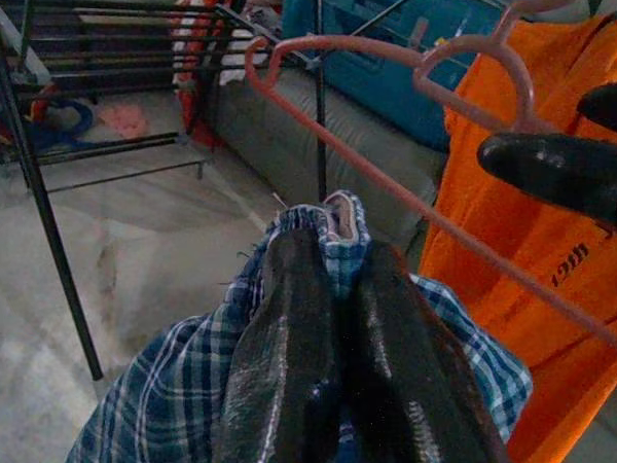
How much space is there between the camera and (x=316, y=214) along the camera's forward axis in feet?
0.323

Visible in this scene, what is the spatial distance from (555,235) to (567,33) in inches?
7.25

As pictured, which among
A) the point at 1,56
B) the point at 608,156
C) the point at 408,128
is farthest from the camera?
the point at 408,128

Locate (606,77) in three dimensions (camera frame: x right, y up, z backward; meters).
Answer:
(0.235, 0.121, -0.331)

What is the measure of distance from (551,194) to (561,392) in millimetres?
266

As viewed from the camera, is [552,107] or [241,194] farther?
[241,194]

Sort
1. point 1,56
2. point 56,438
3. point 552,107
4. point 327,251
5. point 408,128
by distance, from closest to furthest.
point 327,251
point 552,107
point 1,56
point 56,438
point 408,128

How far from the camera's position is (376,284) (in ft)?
0.239

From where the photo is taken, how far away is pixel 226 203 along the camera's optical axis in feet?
4.054

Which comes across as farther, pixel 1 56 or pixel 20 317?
pixel 20 317

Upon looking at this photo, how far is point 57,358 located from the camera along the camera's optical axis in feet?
2.581

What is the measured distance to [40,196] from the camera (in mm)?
605

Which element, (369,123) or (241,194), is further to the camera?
(241,194)

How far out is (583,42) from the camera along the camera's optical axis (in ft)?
1.191

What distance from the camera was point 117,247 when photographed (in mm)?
1018

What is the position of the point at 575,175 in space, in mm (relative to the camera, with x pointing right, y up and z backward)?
(98, 21, -153)

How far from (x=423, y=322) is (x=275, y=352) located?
0.023 meters

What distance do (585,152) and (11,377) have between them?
2.997 ft

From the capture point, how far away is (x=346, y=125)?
946 mm

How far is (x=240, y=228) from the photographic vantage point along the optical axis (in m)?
1.166

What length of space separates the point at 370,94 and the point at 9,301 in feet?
2.868

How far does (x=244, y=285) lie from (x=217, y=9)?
1029mm

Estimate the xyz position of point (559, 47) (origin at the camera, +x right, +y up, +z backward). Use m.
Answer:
(0.231, 0.169, -0.384)
